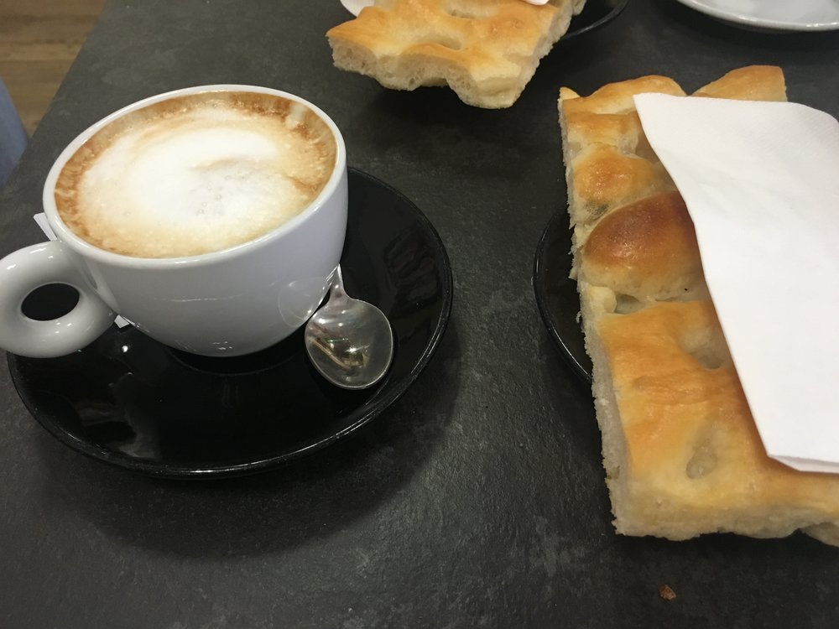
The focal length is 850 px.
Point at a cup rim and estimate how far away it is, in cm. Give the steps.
Location: (200, 257)
Endpoints: (44, 211), (344, 156)
Span in the image = √((344 − 44)² + (211 − 156)²) = 305 px
Actual span ≈ 8.9 cm
Distance = focal length × actual span / span in the image = 850 × 8.9 / 305 = 24.8 cm
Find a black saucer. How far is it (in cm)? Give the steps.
Location: (260, 387)
Endpoints: (69, 444), (451, 283)
Span in the image = √((451 − 69)² + (444 − 283)²) = 415 px
Actual span ≈ 13.3 cm
Distance = focal length × actual span / span in the image = 850 × 13.3 / 415 = 27.2 cm
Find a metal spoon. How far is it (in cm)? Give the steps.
Location: (349, 340)
Endpoints: (335, 269), (365, 387)
Span in the image = √((365 − 335)² + (387 − 269)²) = 122 px
Actual span ≈ 4.1 cm
Distance = focal length × actual span / span in the image = 850 × 4.1 / 122 = 28.6 cm
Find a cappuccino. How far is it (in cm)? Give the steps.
Location: (195, 174)
Endpoints: (57, 205), (334, 142)
Span in the image = √((334 − 57)² + (205 − 142)²) = 284 px
Actual span ≈ 9.0 cm
Distance = focal length × actual span / span in the image = 850 × 9.0 / 284 = 26.9 cm
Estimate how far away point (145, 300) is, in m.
0.250
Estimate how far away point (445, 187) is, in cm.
37.2
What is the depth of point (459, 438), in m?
0.279
